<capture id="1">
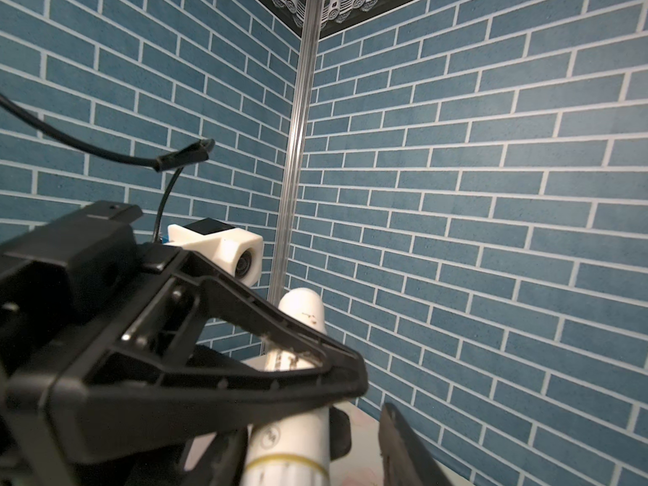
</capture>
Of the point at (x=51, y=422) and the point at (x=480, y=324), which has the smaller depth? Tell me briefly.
The point at (x=51, y=422).

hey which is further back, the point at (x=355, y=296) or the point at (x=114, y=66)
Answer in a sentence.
The farther one is the point at (x=355, y=296).

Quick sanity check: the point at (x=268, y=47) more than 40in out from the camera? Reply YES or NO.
NO.

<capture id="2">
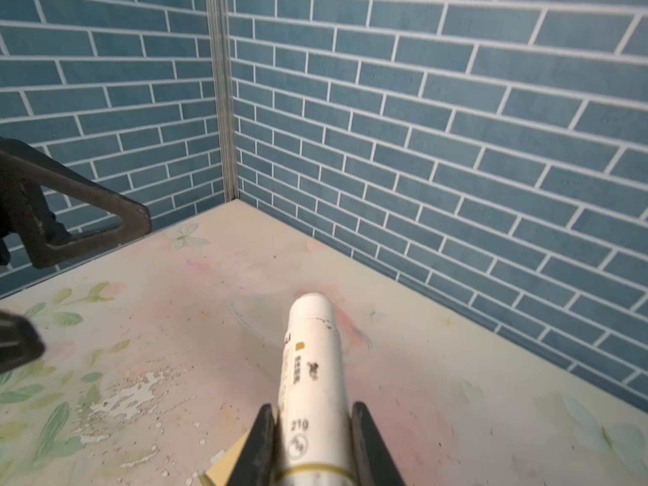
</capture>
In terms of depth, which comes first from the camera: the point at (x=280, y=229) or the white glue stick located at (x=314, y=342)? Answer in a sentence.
It's the white glue stick located at (x=314, y=342).

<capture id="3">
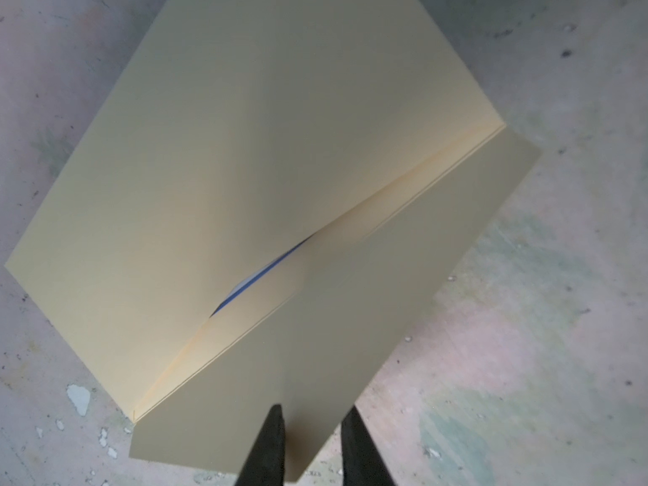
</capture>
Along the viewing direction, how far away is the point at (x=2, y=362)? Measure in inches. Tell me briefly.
Estimated at 6.6in.

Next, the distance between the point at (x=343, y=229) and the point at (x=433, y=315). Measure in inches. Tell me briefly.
Roughly 1.9in in a straight line.

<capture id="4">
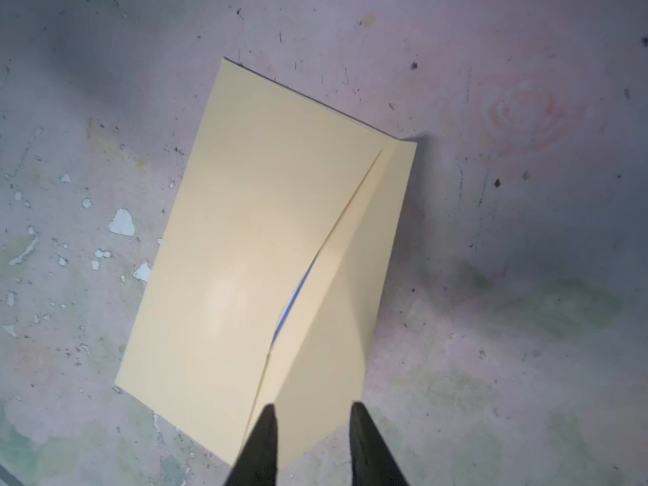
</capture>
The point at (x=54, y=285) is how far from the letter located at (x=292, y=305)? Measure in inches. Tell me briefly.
Just about 7.5in.

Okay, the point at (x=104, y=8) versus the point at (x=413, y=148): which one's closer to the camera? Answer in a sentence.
Pretty sure it's the point at (x=413, y=148).

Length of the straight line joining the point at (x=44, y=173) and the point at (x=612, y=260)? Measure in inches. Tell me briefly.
Approximately 13.6in.

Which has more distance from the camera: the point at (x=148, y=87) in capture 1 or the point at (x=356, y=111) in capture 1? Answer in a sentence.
The point at (x=356, y=111) in capture 1 is the farther one.

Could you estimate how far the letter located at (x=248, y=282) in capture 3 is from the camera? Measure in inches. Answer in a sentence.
I'd say 4.5in.

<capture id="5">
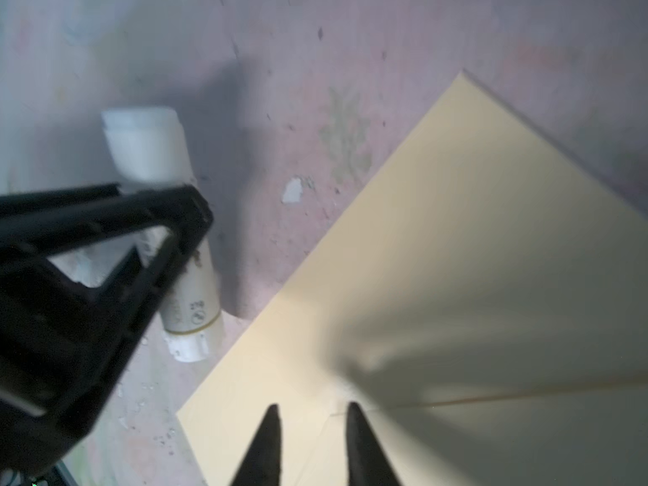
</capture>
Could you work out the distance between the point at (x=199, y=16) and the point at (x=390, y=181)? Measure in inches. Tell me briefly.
roughly 5.5in

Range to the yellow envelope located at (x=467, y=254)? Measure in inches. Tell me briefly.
Roughly 3.6in from the viewpoint.

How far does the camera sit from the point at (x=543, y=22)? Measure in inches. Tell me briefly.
Roughly 3.2in.

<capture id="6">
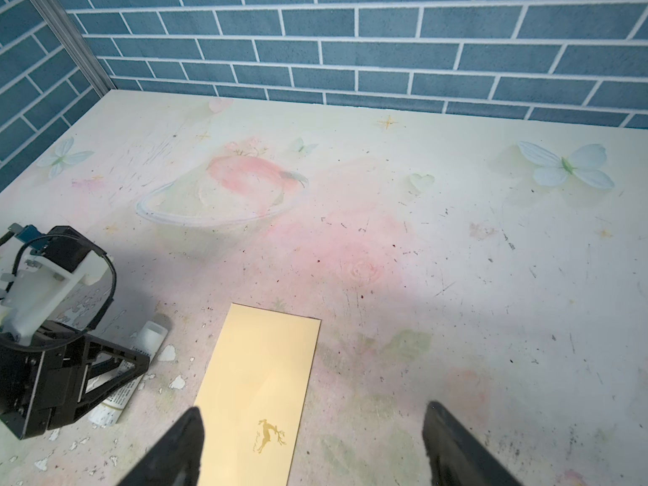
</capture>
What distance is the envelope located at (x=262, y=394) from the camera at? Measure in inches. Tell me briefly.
Roughly 10.9in.

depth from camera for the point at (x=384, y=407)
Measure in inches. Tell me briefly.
10.4in from the camera.

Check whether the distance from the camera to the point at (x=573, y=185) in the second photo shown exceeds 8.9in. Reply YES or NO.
YES.

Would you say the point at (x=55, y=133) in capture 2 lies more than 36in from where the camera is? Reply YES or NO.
NO.

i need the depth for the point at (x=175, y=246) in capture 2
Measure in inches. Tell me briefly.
Approximately 25.4in.

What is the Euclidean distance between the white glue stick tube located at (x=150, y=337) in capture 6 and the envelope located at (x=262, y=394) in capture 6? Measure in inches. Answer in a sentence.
That's roughly 6.0in.

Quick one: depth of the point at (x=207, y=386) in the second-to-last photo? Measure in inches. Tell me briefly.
6.3in or so.

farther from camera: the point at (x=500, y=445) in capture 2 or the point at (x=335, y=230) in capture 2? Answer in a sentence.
The point at (x=335, y=230) in capture 2 is further away.

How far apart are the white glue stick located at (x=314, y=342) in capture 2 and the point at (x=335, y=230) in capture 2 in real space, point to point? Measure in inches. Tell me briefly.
Close to 24.8in.

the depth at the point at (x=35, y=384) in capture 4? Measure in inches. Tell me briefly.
About 8.4in from the camera.

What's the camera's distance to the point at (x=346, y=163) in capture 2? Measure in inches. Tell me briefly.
Around 25.2in.

